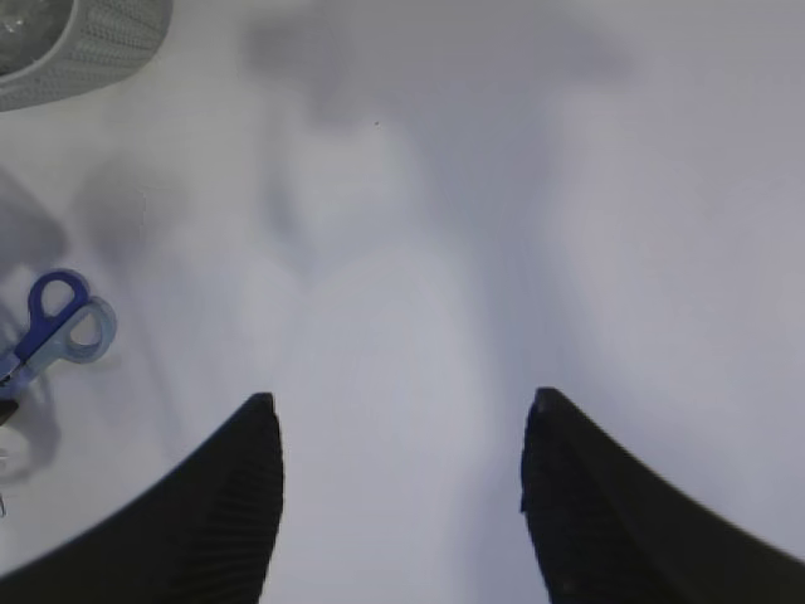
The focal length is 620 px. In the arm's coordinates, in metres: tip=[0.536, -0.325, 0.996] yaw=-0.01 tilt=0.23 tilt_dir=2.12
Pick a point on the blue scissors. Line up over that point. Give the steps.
Blue scissors: pixel (48, 342)
Going straight down, the gripper lands at: (440, 242)
Offset right in the image ≈ -0.208 m
Offset up in the image ≈ -0.056 m
Image right, in the arm's axes = (cos(yaw), sin(yaw)) = (cos(-0.01), sin(-0.01)) = (1.000, -0.010)
Image up, in the arm's axes = (-sin(yaw), cos(yaw)) = (0.010, 1.000)
Move = offset right · image right + offset up · image up = -0.208 · (1.000, -0.010) + (-0.056) · (0.010, 1.000) = (-0.209, -0.054) m
New position = tip + move = (0.536, -0.325) + (-0.209, -0.054) = (0.327, -0.379) m
Length of the move = √((-0.209)² + (-0.054)²) = 0.216 m
Already lined up (within 0.02 m)? 0.216 ≥ 0.02, so no
